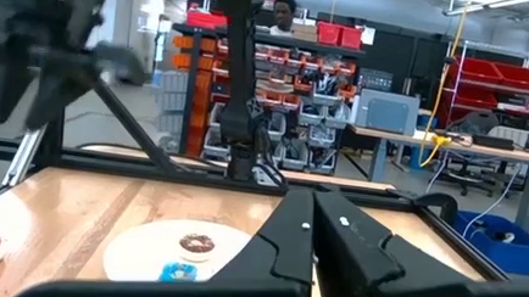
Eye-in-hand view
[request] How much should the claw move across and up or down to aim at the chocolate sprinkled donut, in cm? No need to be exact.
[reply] left: 11 centimetres / down: 25 centimetres
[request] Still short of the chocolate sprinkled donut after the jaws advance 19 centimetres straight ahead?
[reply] yes
